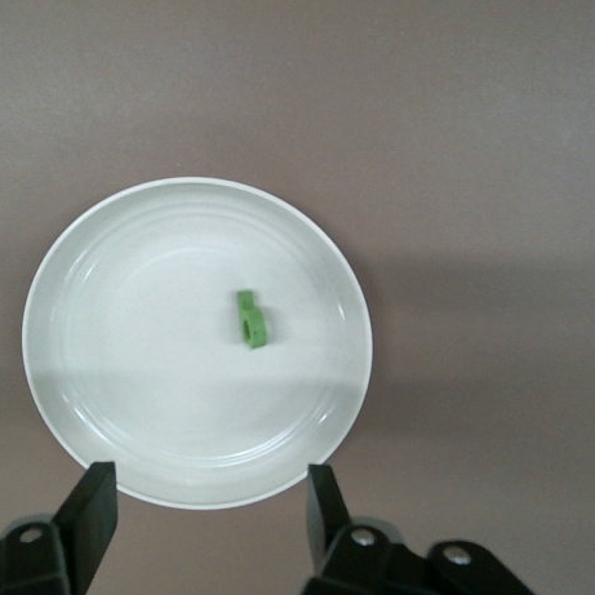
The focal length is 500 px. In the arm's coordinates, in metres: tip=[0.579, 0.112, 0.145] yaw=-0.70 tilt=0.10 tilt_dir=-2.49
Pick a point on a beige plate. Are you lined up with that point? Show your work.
Beige plate: at (142, 331)
Spot straight below the gripper: (232, 354)
Gap right in the image ~ -0.053 m
Gap up in the image ~ 0.015 m
Image right, in the arm's axes = (cos(yaw), sin(yaw)) = (cos(-0.70), sin(-0.70)) = (0.765, -0.644)
Image up, in the arm's axes = (-sin(yaw), cos(yaw)) = (0.644, 0.765)
Move = gap right * image right + gap up * image up = -0.053 * (0.765, -0.644) + 0.015 * (0.644, 0.765) = (-0.031, 0.046) m
New position = tip + move = (0.579, 0.112) + (-0.031, 0.046) = (0.548, 0.158) m
Distance to move = sqrt((-0.031)**2 + 0.046**2) = 0.055 m
Lined up (within 0.02 m)? 0.055 >= 0.02, so no
